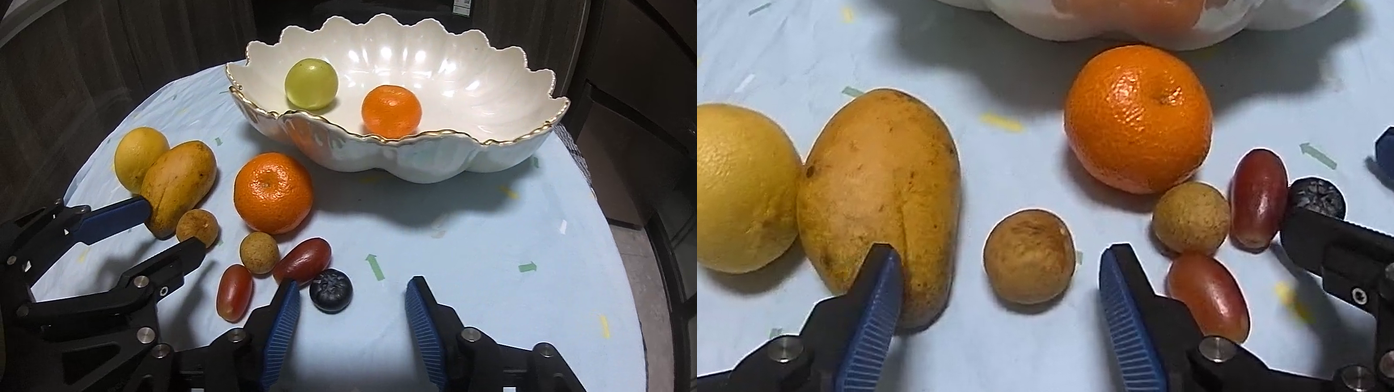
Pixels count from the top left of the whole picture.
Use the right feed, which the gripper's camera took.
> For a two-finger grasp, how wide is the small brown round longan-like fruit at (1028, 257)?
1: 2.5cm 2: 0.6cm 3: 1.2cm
1: 2.5cm
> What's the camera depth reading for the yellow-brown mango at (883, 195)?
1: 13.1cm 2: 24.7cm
1: 13.1cm
